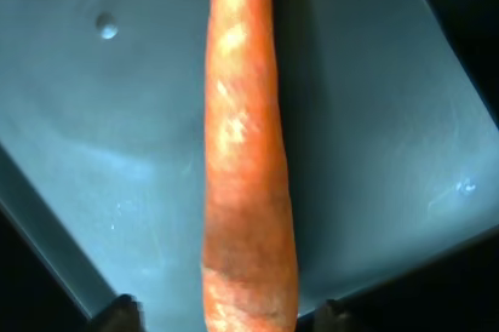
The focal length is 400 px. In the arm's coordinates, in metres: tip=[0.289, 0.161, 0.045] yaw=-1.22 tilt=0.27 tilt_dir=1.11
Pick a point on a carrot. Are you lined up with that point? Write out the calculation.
Carrot: pixel (250, 262)
Spot straight below the gripper: (236, 282)
Gap right in the picture ~ 0.004 m
Gap up in the picture ~ 0.005 m
Picture right, in the arm's axes = (cos(yaw), sin(yaw)) = (cos(-1.22), sin(-1.22)) = (0.344, -0.939)
Picture up, in the arm's axes = (-sin(yaw), cos(yaw)) = (0.939, 0.344)
Move = gap right * picture right + gap up * picture up = 0.004 * (0.344, -0.939) + 0.005 * (0.939, 0.344) = (0.006, -0.002) m
New position = tip + move = (0.289, 0.161) + (0.006, -0.002) = (0.295, 0.159) m
Distance to move = sqrt(0.006**2 + (-0.002)**2) = 0.006 m
Lined up (within 0.02 m)? 0.006 < 0.02, so yes
